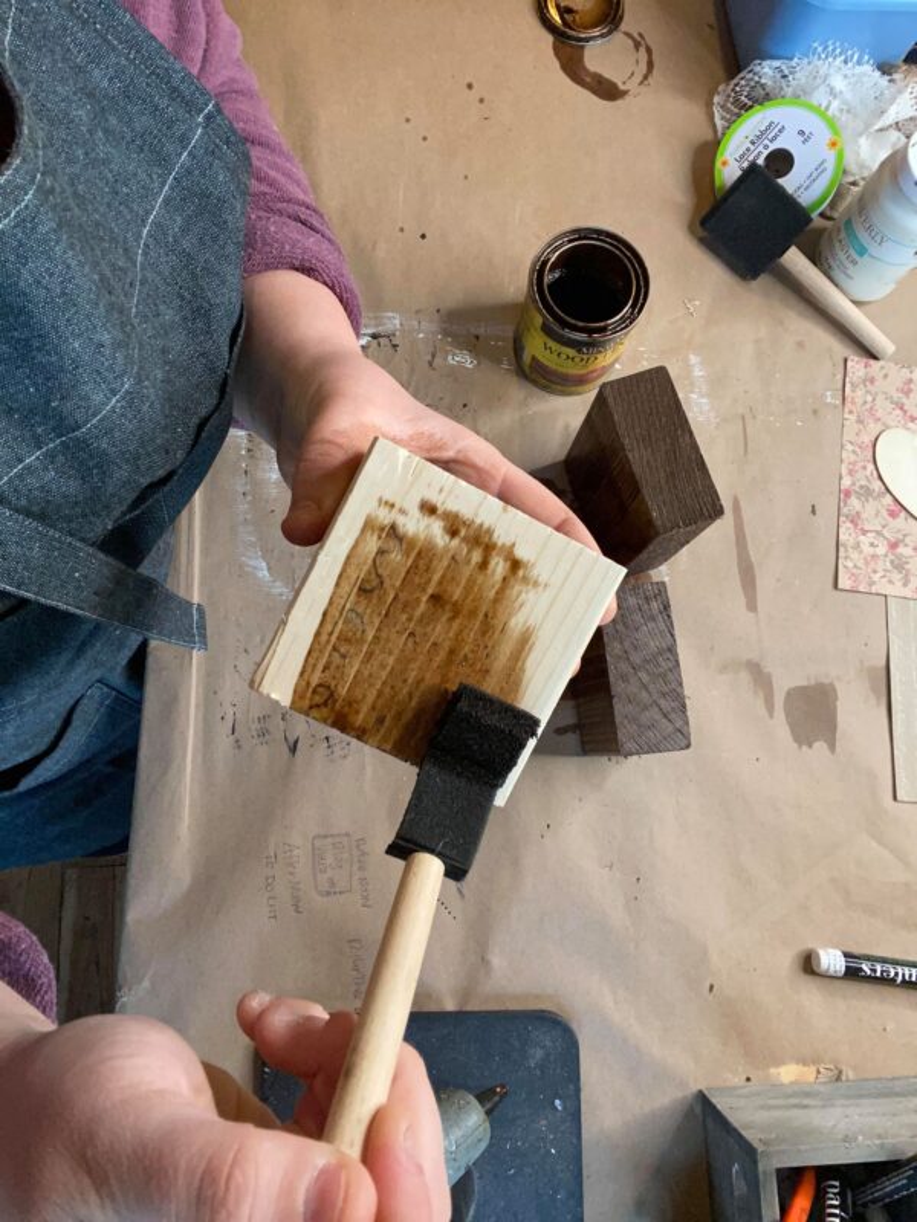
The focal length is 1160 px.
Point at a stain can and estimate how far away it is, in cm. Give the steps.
Pixel: (580, 309)
Edges: (546, 390), (610, 231)
Apparent span = √((610 − 546)² + (390 − 231)²) = 171 px
True span ≈ 7.3 cm
Distance = focal length × true span ÷ apparent span = 1160 × 7.3 ÷ 171 = 49.5 cm
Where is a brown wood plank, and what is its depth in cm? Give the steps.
Pixel: (431, 608)
Edges: (263, 660), (612, 562)
Apparent span = √((612 − 263)² + (660 − 562)²) = 362 px
True span ≈ 10.8 cm
Distance = focal length × true span ÷ apparent span = 1160 × 10.8 ÷ 362 = 34.6 cm
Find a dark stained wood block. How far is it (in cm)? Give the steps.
Pixel: (641, 472)
Edges: (628, 376), (653, 567)
Apparent span = √((653 − 628)² + (567 − 376)²) = 193 px
True span ≈ 7.8 cm
Distance = focal length × true span ÷ apparent span = 1160 × 7.8 ÷ 193 = 46.9 cm
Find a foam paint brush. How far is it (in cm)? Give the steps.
Pixel: (430, 859)
Edges: (338, 1147), (489, 698)
Apparent span = √((489 − 338)² + (1147 − 698)²) = 474 px
True span ≈ 13.6 cm
Distance = focal length × true span ÷ apparent span = 1160 × 13.6 ÷ 474 = 33.3 cm
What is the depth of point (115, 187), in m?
0.335
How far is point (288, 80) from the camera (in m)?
0.562
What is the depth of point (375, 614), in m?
0.346
